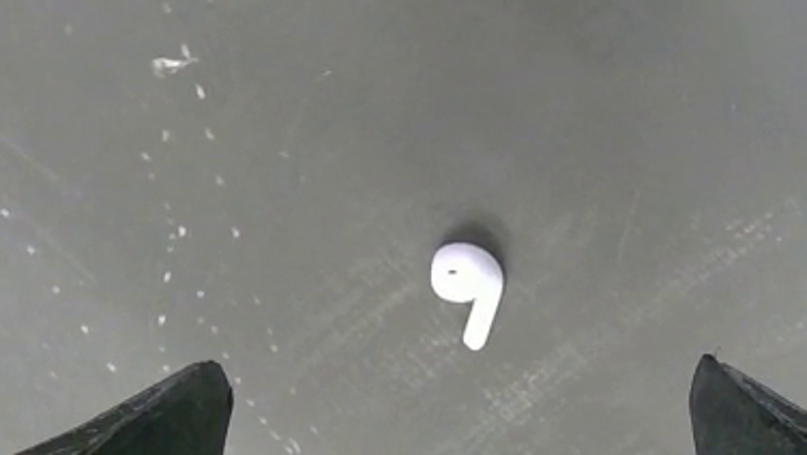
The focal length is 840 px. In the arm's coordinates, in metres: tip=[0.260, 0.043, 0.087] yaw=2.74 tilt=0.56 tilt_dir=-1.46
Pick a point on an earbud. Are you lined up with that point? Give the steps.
Earbud: at (468, 277)
Spot straight below the gripper: (548, 237)
Offset right in the picture ≈ -0.019 m
Offset up in the picture ≈ -0.010 m
Picture right, in the arm's axes = (cos(yaw), sin(yaw)) = (cos(2.74), sin(2.74)) = (-0.920, 0.391)
Picture up, in the arm's axes = (-sin(yaw), cos(yaw)) = (-0.391, -0.920)
Move = offset right × picture right + offset up × picture up = -0.019 × (-0.920, 0.391) + (-0.010) × (-0.391, -0.920) = (0.021, 0.002) m
New position = tip + move = (0.260, 0.043) + (0.021, 0.002) = (0.281, 0.045) m
Length of the move = √(0.021² + 0.002²) = 0.021 m
Lined up (within 0.02 m)? 0.021 ≥ 0.02, so no
